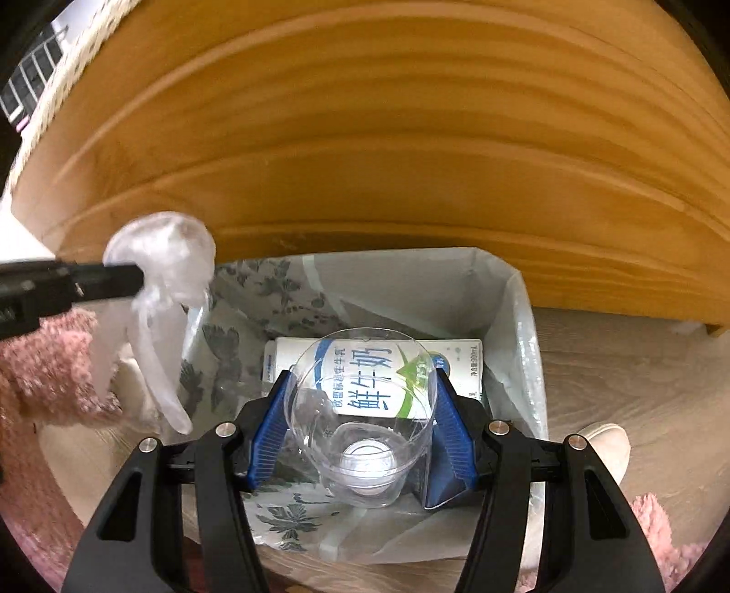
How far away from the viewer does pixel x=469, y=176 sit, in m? 0.146 metres.
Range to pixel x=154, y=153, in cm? 14.9 centimetres.
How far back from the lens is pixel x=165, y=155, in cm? 15.1 centimetres.
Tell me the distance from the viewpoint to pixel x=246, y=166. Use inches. 6.4 inches.
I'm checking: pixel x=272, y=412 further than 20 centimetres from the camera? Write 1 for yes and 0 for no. 0
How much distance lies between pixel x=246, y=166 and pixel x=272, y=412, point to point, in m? 0.157 metres.
